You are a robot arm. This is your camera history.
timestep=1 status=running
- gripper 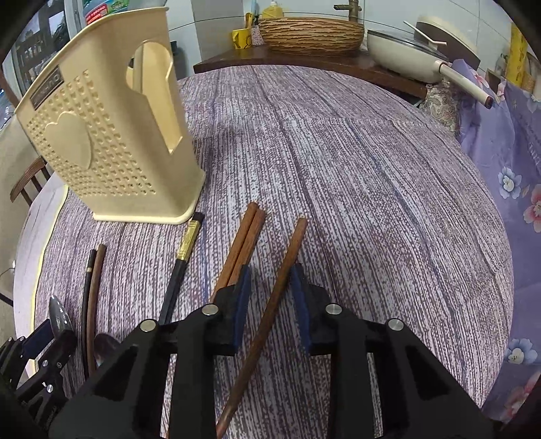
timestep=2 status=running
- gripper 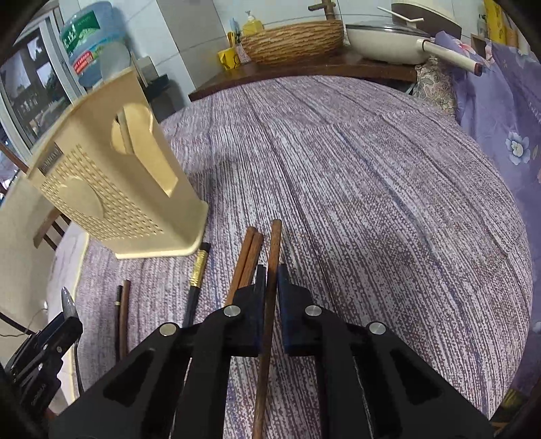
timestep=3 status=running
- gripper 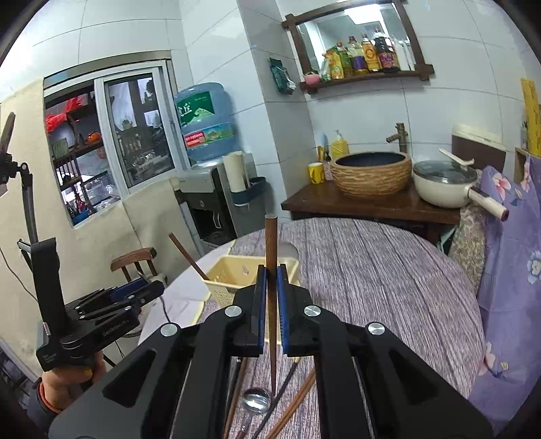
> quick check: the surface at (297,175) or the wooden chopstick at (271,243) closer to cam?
The wooden chopstick at (271,243) is the nearer one.
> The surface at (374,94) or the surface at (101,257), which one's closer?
The surface at (101,257), it seems.
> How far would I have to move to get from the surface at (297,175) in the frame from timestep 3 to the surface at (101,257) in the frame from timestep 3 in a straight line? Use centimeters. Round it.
It comes to 109 cm.
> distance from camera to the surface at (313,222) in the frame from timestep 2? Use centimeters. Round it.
16 cm from the camera.
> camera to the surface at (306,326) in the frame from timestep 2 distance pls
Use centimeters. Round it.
Around 7 cm.
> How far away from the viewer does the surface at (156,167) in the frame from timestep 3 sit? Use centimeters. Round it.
The camera is 101 cm from the surface at (156,167) in the frame from timestep 3.
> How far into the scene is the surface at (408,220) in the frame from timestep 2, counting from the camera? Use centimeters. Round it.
Somewhere near 14 cm.
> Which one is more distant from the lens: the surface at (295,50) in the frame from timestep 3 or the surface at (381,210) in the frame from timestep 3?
The surface at (295,50) in the frame from timestep 3 is deeper.
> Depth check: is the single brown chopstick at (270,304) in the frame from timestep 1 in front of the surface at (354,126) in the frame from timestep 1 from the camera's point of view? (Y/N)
Y.
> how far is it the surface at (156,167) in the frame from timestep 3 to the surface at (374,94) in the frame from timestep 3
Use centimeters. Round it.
Around 125 cm, point to point.
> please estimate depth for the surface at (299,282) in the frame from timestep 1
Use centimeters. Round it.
Maybe 9 cm.
